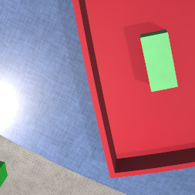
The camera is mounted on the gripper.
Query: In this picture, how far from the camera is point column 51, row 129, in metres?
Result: ~0.461 m
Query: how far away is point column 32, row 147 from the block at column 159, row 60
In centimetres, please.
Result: ~24.4 cm
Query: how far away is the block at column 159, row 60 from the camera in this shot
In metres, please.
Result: ~0.367 m
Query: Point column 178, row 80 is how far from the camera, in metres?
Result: ~0.407 m
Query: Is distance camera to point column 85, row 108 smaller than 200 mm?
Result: no
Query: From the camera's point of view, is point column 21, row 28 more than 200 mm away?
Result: yes
